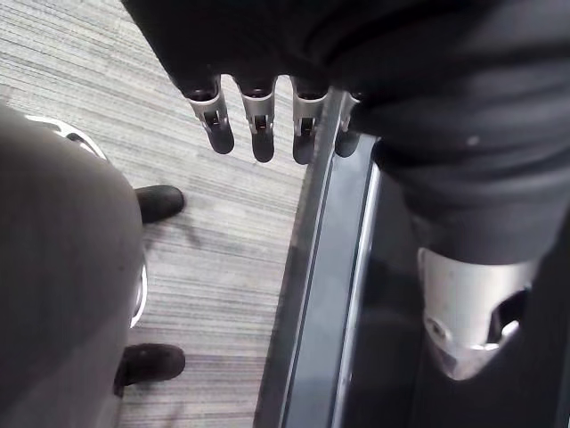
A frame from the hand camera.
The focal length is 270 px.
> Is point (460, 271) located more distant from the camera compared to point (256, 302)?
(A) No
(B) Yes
A
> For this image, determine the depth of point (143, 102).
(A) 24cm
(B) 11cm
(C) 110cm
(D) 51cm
D
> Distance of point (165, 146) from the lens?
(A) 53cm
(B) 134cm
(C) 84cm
A
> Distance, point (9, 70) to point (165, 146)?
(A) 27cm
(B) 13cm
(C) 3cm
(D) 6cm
A
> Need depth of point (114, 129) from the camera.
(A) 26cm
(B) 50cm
B
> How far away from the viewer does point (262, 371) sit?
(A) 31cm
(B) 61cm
B
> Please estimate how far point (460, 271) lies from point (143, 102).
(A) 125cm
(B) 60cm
B
